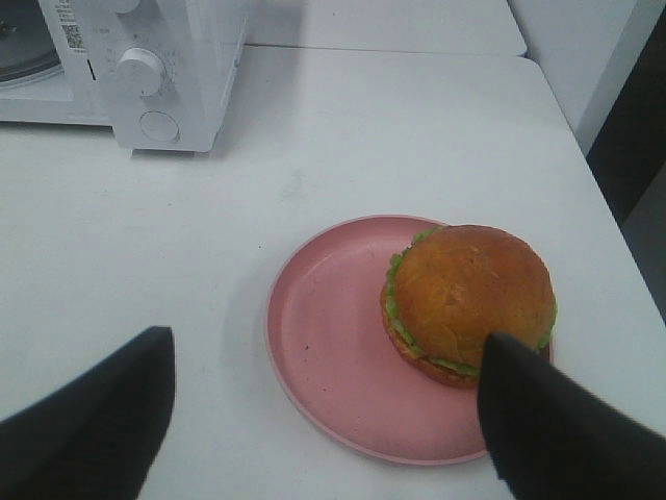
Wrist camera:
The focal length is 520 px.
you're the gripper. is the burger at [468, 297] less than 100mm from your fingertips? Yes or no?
No.
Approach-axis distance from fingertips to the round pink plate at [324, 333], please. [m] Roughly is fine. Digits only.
0.23
